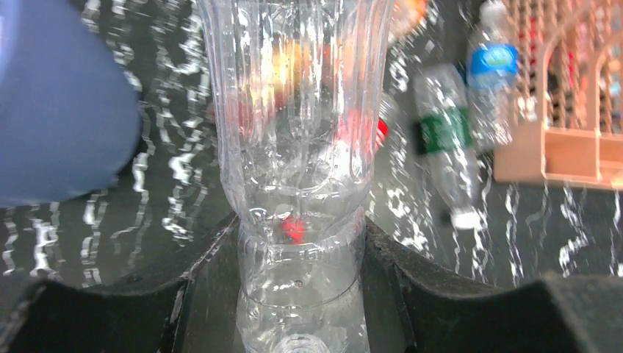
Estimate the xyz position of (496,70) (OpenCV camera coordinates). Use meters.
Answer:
(0.269, -0.154, 0.444)

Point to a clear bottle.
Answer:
(301, 147)

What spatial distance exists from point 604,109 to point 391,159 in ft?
1.108

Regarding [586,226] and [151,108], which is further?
[586,226]

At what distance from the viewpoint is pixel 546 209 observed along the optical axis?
501 millimetres

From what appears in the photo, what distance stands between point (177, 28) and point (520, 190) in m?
0.572

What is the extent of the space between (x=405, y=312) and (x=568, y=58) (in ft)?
1.896

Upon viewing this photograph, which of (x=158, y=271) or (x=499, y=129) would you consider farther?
(x=499, y=129)

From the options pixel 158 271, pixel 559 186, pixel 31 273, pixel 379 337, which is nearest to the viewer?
pixel 158 271

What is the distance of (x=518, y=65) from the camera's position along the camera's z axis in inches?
18.00

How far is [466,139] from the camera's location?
42.4 cm

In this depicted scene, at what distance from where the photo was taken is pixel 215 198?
0.435 meters

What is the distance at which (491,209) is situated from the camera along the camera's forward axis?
1.604 feet

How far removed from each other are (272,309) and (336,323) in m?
0.028

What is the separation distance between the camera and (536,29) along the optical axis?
443mm

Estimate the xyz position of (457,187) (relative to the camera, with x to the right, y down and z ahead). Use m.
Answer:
(0.208, 0.010, 0.435)

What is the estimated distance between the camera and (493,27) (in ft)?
1.547

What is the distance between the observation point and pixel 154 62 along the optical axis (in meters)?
0.436
